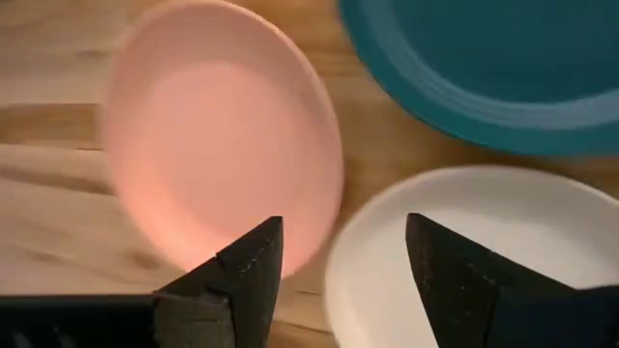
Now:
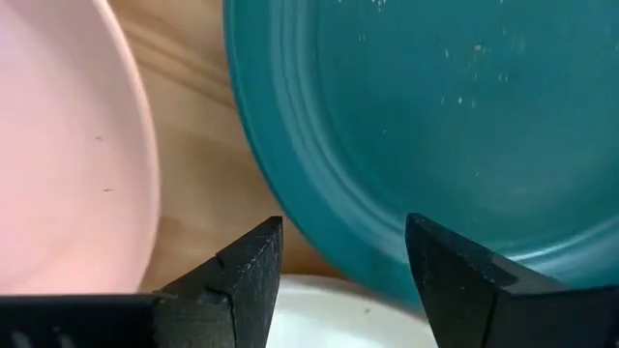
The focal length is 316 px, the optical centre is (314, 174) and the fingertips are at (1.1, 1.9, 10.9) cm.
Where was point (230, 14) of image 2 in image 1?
[341, 17]
